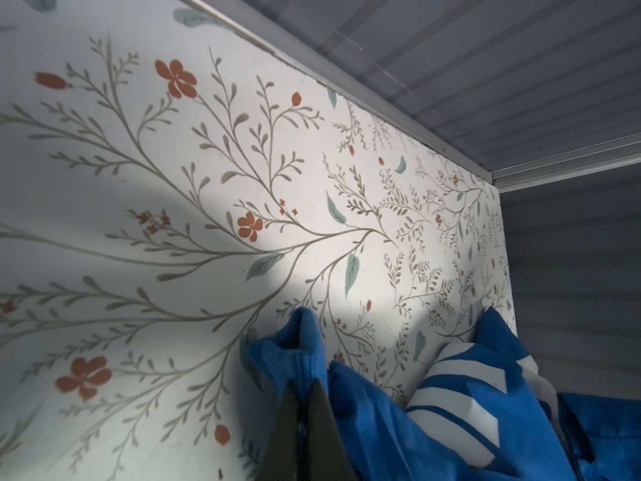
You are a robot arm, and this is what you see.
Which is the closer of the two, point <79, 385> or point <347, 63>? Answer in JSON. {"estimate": "point <79, 385>"}
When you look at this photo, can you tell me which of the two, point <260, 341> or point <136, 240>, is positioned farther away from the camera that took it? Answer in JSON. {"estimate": "point <260, 341>"}
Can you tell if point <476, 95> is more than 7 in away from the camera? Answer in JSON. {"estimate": true}
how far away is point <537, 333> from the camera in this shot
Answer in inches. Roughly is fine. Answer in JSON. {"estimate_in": 22}
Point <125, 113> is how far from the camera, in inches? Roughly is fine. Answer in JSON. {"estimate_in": 4}
